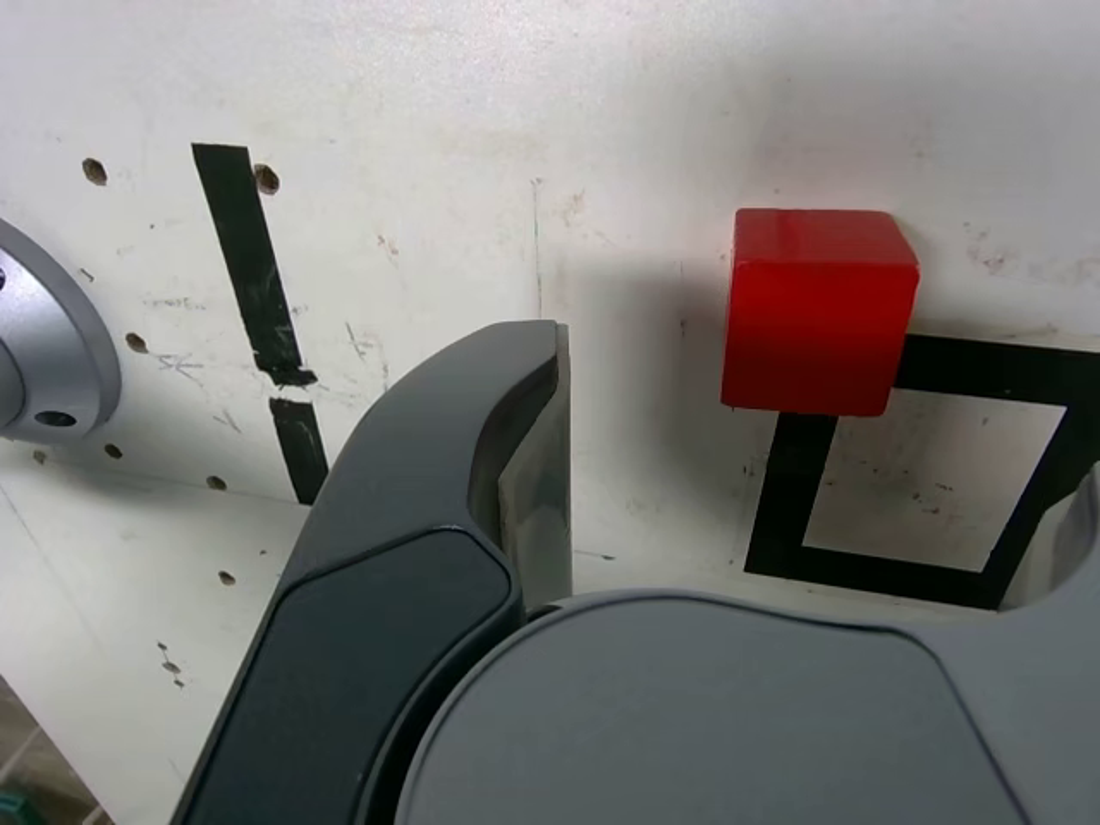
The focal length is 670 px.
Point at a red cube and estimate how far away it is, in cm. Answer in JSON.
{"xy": [822, 291], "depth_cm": 14.6}
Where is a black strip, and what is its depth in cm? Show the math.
Pixel: (227, 179)
Edge pixels: (218, 144), (289, 383)
Span in pixels = sqrt((289 - 218)**2 + (383 - 144)**2) = 249 px
Actual span ~ 8.5 cm
Depth = focal length * actual span / span in pixels = 670 * 8.5 / 249 = 22.9 cm
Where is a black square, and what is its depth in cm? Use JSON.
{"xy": [937, 365], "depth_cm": 18.9}
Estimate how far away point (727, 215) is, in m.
0.180
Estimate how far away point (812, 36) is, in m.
0.153
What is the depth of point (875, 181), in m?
0.167
